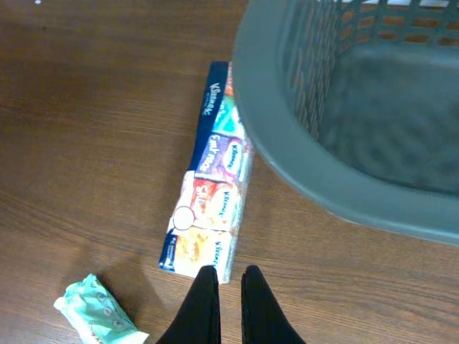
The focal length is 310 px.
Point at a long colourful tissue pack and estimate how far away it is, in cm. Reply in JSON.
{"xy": [199, 247], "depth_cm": 33.4}
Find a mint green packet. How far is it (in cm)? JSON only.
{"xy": [88, 306], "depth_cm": 34.5}
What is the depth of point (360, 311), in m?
0.341
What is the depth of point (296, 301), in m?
0.355
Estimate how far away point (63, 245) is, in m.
0.421
